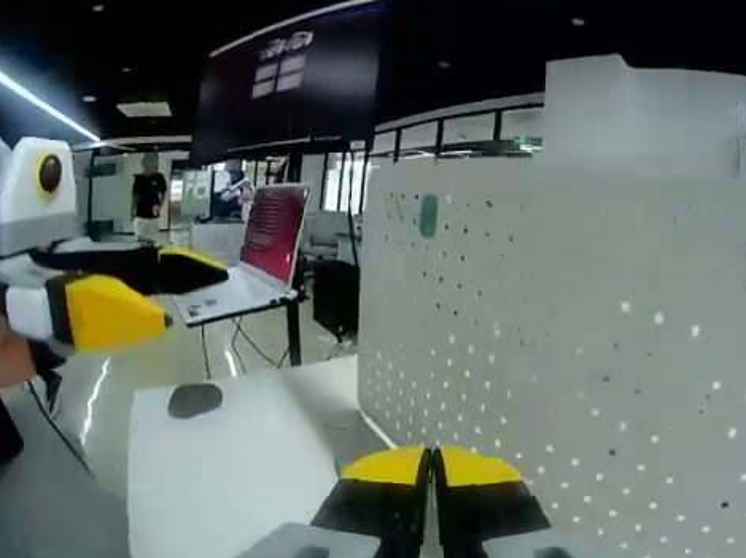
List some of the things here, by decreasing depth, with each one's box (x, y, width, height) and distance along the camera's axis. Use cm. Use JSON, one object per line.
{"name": "silver laptop", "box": [173, 183, 136, 143], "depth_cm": 77.2}
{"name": "dark gray oval object", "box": [167, 383, 56, 37], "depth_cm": 41.1}
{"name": "green oval object", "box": [418, 194, 19, 44], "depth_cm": 33.4}

